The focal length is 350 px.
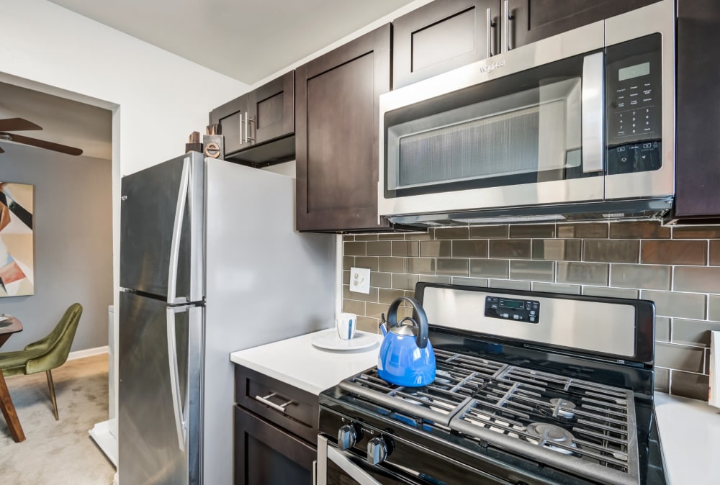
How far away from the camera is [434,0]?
1172 mm

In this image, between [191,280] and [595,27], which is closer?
[595,27]

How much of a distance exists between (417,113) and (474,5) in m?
0.35

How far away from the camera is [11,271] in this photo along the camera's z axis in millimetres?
3803

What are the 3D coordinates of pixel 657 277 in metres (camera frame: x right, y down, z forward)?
(0.90, 0.11, 1.06)

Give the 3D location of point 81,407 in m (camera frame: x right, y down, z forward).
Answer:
(-2.39, 1.42, 2.99)

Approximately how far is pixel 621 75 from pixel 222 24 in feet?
6.15

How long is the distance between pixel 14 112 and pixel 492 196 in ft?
12.8

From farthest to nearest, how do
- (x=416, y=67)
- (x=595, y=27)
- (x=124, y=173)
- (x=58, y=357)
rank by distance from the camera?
1. (x=58, y=357)
2. (x=124, y=173)
3. (x=416, y=67)
4. (x=595, y=27)

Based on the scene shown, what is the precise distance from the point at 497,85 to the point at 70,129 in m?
4.10

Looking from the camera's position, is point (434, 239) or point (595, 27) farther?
point (434, 239)

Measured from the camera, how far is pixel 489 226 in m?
1.38

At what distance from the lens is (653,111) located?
31.4 inches

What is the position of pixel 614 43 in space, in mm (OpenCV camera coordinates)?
(608, -475, 832)

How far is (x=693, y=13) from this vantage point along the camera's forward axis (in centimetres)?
77

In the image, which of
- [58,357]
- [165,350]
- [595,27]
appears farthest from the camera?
[58,357]

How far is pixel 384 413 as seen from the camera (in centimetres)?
86

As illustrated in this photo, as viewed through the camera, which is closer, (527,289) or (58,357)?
(527,289)

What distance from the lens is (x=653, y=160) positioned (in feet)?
2.61

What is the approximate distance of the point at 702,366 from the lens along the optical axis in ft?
3.28

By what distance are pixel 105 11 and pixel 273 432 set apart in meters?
2.19

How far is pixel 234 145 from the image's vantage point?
2.02m

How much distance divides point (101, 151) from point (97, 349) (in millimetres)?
2514
